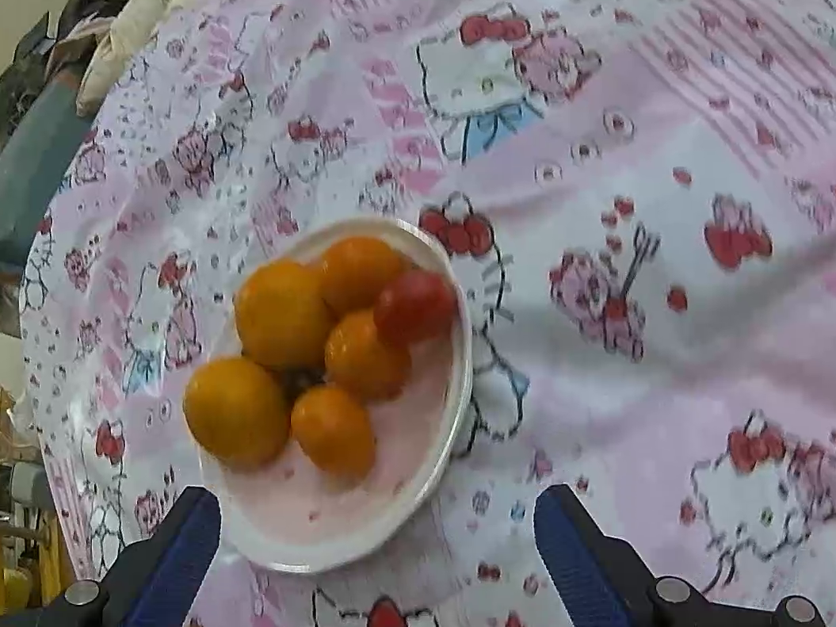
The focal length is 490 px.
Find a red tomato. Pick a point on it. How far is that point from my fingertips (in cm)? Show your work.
Where the fingertips would meet: at (381, 500), depth ≈ 12.9 cm
Red tomato: at (416, 307), depth ≈ 20.6 cm
Forward = object depth − fingertip depth = 20.6 − 12.9 = 7.7 cm
Right of the fingertips ≈ 1.6 cm
Down from the fingertips ≈ -6.1 cm
Distance = √(forward² + right² + down²) = √(7.7² + 1.6² + (-6.1)²) = 10.0 cm
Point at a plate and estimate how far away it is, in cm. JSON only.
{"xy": [288, 515], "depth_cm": 25.8}
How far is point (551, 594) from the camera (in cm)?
16.1
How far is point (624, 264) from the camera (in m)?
0.177
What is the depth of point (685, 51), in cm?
16.7
